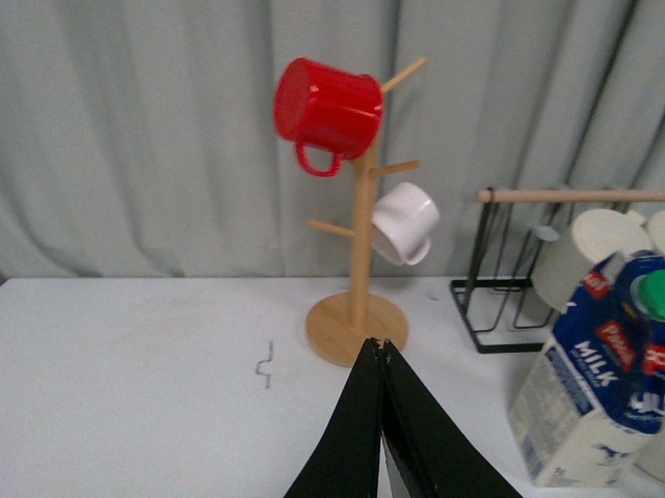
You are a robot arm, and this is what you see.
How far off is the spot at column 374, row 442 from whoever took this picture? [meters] 0.067 metres
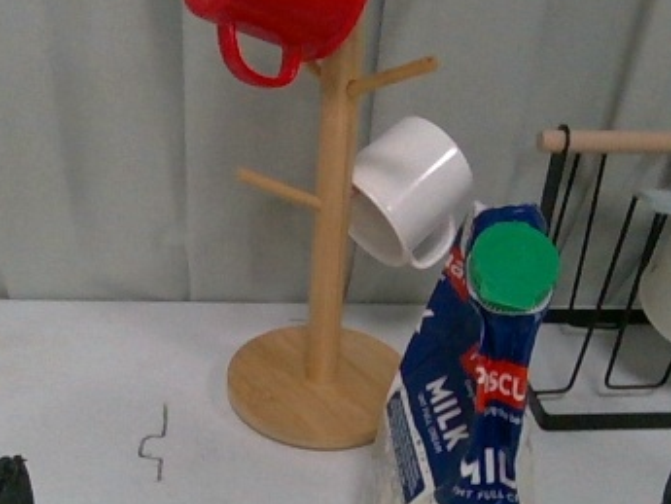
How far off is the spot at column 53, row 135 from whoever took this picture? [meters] 0.509 metres
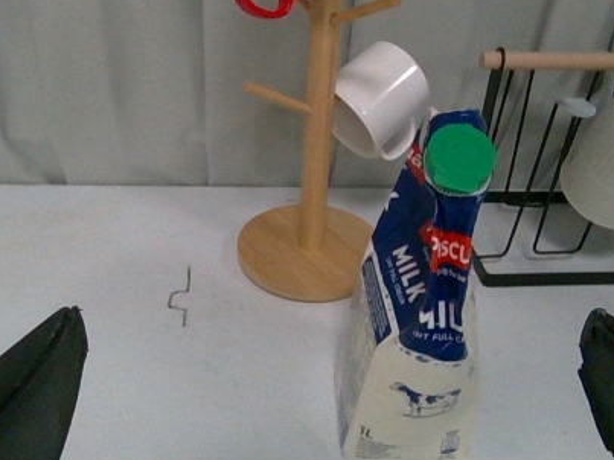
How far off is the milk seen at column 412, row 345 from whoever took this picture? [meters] 0.299 metres
